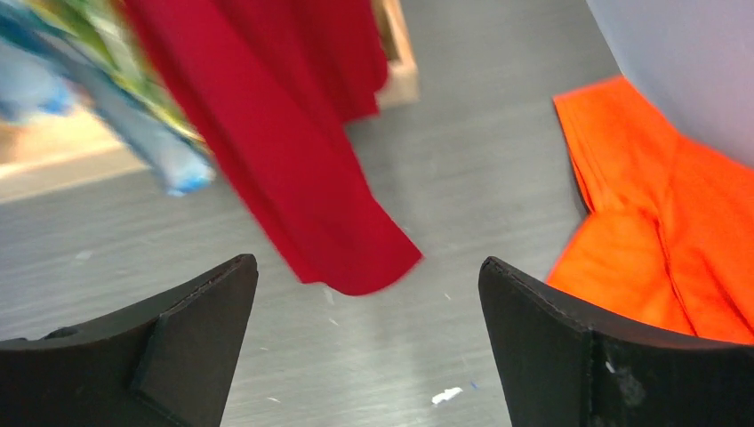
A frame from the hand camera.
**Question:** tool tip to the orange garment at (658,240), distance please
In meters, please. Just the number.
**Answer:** 0.348

